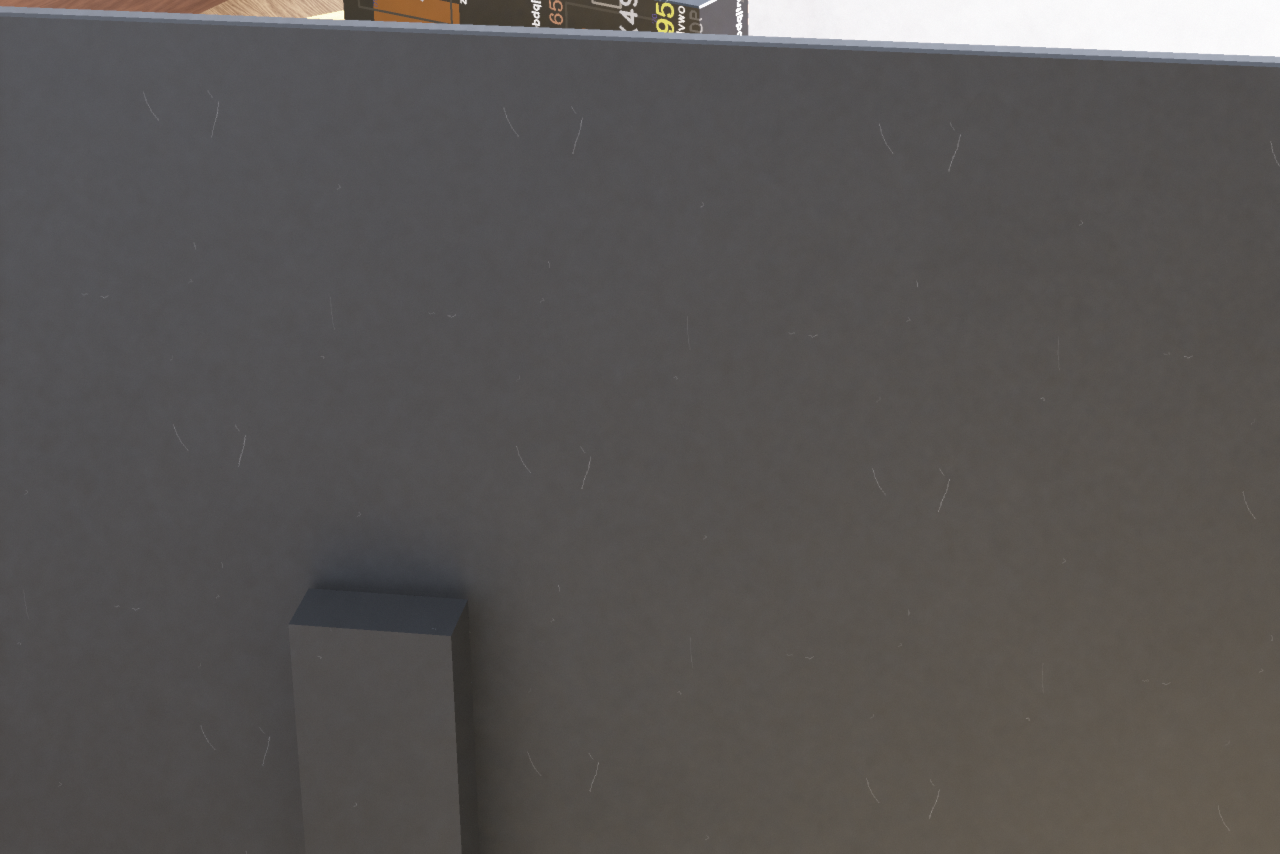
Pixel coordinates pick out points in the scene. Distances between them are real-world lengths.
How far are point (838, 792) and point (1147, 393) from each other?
0.181m

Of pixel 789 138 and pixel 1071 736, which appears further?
pixel 1071 736

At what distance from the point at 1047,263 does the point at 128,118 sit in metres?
0.292

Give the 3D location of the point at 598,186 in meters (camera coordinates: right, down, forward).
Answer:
(-0.013, -0.075, 0.938)

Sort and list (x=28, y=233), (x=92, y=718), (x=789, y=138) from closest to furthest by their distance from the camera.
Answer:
(x=789, y=138), (x=28, y=233), (x=92, y=718)

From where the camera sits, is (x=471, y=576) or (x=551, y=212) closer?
(x=551, y=212)

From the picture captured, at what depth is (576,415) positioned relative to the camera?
0.974 meters

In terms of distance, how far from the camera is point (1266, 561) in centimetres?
95.4

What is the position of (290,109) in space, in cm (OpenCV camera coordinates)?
(-10.9, -9.9, 94.5)

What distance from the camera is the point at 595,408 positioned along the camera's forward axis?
0.972 metres

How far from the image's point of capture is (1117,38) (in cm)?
493.2

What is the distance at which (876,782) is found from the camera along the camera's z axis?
3.328ft

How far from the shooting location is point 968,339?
3.082ft

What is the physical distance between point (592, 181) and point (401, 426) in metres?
0.110

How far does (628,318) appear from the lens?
956 millimetres

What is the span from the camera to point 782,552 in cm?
98.3

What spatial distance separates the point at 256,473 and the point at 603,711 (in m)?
0.142

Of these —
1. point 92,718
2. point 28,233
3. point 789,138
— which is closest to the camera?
point 789,138

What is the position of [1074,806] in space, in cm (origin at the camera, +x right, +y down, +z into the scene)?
(14.5, 12.6, 100.5)

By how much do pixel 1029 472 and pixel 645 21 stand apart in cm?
43.3

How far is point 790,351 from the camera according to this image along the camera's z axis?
951 millimetres

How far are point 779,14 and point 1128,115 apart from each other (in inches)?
171.86

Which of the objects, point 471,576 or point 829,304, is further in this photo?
point 471,576
